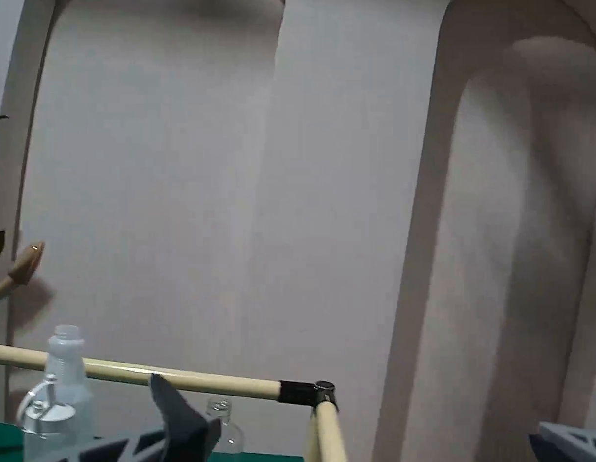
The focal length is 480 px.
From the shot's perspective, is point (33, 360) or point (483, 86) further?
point (483, 86)

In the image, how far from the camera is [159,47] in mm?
1725

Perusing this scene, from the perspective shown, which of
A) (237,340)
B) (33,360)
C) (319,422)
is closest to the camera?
(319,422)

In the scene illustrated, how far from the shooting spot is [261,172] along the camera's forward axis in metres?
1.538

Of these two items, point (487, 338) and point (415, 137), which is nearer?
point (415, 137)

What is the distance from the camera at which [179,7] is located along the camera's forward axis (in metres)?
1.731

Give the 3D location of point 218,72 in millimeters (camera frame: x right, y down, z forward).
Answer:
(-280, -548, 1730)

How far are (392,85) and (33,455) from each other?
142.3 centimetres

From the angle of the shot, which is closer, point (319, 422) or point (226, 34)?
point (319, 422)

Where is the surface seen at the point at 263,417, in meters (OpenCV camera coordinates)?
(-0.128, 0.619, 1.567)

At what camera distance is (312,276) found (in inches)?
60.69

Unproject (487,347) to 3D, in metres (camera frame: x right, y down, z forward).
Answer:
(0.733, 0.449, 1.767)

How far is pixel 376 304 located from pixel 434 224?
0.430 metres

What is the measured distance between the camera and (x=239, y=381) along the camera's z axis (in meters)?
0.668

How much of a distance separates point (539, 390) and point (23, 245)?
2.016 meters

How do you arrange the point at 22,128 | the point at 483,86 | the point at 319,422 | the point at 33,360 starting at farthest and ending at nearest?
the point at 483,86 → the point at 22,128 → the point at 33,360 → the point at 319,422

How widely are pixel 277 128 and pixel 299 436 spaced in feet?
3.326

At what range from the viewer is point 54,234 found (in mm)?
1696

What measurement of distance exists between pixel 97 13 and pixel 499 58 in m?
1.466

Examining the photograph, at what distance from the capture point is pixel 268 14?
68.59 inches

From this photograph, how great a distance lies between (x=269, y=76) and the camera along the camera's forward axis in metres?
1.737

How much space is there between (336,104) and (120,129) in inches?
29.17

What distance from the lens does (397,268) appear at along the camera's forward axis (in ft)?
5.091
